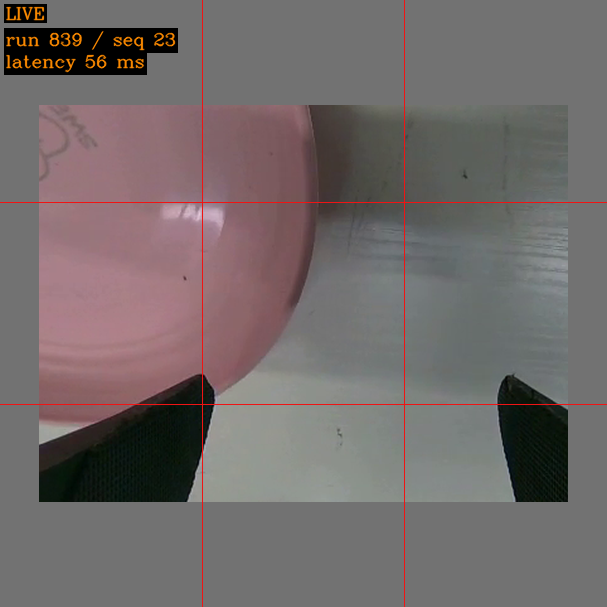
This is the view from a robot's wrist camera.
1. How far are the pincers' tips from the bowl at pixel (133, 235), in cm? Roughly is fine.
My estimate: 9 cm.
